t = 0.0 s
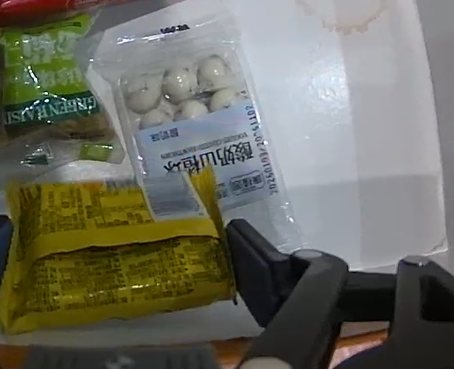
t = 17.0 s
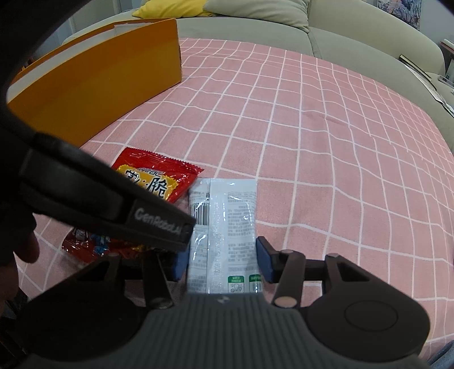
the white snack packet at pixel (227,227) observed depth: 147 millimeters
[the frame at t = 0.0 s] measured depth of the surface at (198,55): 227 millimeters
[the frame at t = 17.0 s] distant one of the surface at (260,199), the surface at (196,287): the surface at (260,199)
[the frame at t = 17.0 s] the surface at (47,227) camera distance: 164 millimeters
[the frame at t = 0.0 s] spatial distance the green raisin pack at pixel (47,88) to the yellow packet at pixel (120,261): 78 millimeters
